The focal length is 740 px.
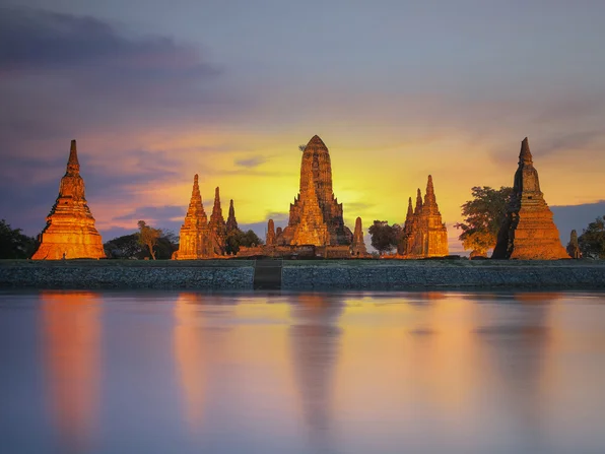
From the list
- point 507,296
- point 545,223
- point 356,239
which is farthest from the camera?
point 356,239

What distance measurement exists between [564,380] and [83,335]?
6.63m

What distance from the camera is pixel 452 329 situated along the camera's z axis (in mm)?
11312

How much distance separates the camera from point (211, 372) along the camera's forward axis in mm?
7539

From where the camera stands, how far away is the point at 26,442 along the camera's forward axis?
4840 millimetres

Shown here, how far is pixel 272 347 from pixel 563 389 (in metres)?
3.82

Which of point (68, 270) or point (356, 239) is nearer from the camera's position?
point (68, 270)

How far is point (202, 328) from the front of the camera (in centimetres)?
1146

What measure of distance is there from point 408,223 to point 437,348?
6372cm

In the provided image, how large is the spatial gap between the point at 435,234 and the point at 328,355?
51.8 meters

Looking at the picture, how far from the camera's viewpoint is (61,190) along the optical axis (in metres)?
37.5

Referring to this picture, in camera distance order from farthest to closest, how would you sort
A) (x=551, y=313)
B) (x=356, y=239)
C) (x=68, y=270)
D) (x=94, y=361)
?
1. (x=356, y=239)
2. (x=68, y=270)
3. (x=551, y=313)
4. (x=94, y=361)

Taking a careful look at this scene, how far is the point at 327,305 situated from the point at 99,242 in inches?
959

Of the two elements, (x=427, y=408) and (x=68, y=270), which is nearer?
(x=427, y=408)

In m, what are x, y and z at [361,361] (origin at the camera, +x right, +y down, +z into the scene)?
(0.66, 1.50, 8.23)

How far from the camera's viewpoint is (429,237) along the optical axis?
5919 cm

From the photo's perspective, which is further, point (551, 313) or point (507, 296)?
point (507, 296)

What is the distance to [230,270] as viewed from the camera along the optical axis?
83.6 ft

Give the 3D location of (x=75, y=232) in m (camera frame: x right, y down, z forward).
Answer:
(-11.21, 0.25, 36.34)

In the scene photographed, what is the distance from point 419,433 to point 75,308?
11.8m

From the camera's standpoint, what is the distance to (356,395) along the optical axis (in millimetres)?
6375

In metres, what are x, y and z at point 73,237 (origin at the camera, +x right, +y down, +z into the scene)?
(-11.26, 0.50, 36.19)

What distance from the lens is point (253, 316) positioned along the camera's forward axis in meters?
13.7
